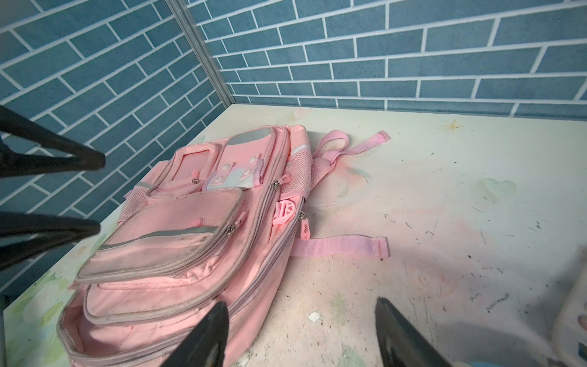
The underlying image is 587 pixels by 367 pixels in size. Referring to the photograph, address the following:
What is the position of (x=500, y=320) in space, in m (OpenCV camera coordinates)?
(0.195, 0.116, 0.199)

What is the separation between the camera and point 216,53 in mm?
660

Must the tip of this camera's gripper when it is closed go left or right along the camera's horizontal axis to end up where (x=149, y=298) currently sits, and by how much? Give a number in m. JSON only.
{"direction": "left", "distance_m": 0.169}

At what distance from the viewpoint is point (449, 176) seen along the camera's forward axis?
31.1 centimetres

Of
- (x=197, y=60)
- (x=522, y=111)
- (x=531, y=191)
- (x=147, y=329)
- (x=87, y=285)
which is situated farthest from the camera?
(x=197, y=60)

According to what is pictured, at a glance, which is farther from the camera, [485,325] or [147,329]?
[147,329]

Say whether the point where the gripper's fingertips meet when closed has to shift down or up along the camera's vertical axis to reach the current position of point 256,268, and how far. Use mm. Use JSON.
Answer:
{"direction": "down", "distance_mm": 32}

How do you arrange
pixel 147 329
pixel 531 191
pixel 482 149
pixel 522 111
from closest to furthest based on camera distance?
pixel 147 329 → pixel 531 191 → pixel 482 149 → pixel 522 111

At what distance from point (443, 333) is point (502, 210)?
16.8 cm

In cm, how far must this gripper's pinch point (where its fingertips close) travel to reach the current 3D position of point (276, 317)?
19.2

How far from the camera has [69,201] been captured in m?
0.51

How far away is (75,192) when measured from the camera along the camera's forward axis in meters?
0.51

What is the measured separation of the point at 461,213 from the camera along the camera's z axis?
0.892 feet

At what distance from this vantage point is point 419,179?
1.057 feet

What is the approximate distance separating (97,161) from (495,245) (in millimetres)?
422

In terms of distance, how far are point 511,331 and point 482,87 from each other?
363 millimetres

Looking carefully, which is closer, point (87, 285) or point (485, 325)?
point (485, 325)

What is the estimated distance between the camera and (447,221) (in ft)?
0.89

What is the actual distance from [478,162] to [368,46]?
0.937ft

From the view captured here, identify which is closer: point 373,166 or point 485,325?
point 485,325

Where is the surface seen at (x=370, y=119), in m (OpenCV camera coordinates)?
(0.155, -0.147, 0.448)

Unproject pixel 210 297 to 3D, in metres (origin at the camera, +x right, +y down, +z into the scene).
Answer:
(-0.094, 0.105, 0.219)

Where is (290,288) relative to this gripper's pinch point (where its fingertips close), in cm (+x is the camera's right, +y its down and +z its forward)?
(-1.0, 7.0, 18.1)

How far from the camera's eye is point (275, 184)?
31.8 cm

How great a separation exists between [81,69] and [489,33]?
80.6cm

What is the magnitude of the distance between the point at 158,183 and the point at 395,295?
0.48m

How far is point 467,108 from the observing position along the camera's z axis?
1.310 ft
